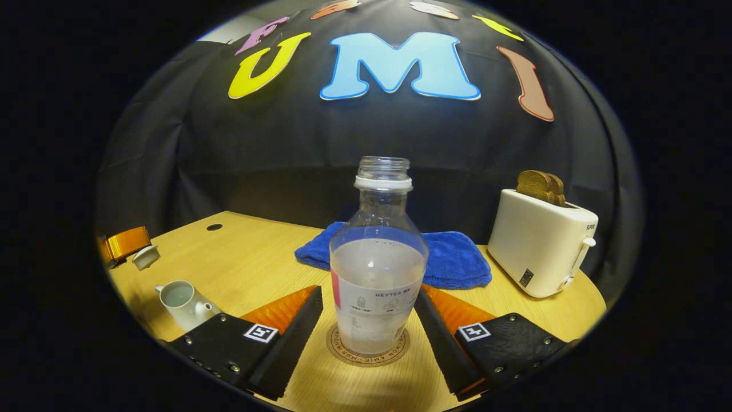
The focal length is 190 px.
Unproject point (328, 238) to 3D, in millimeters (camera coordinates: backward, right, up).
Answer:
(-351, -78, -64)

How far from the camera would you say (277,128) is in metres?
0.380

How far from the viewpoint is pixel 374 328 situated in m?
0.096

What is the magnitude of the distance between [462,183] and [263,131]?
514 mm

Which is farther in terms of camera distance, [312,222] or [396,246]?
[312,222]

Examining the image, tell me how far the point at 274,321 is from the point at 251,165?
1.671ft

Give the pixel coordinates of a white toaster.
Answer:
[540, 252]

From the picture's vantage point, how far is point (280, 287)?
0.765ft

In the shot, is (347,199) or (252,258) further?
(347,199)

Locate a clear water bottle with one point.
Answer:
(378, 274)

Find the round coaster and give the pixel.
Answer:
(369, 361)

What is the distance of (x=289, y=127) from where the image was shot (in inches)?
14.66

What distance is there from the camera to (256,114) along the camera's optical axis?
1.242 feet

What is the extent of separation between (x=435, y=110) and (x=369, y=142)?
160 millimetres

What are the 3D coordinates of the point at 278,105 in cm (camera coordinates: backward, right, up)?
(-35.8, -23.4, 31.4)

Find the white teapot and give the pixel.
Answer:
(184,300)

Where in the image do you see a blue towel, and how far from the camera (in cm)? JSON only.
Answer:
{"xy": [452, 260], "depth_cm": 28.2}

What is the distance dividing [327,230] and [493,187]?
1.263ft

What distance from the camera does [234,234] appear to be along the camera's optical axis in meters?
0.392

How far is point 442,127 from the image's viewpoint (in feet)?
1.005

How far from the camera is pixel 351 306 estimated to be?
0.303 ft

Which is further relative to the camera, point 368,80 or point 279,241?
point 279,241
